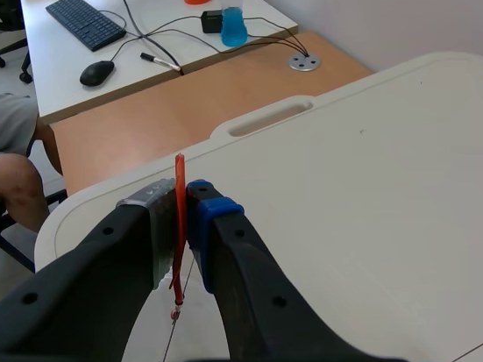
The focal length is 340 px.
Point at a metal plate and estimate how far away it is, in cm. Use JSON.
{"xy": [301, 62], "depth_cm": 80.3}
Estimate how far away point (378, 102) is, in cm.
38.1
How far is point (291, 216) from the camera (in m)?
0.307
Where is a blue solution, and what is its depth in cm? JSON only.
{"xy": [234, 31], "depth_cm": 85.2}
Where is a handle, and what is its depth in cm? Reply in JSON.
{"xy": [266, 117], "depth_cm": 40.0}
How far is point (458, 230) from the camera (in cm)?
28.0
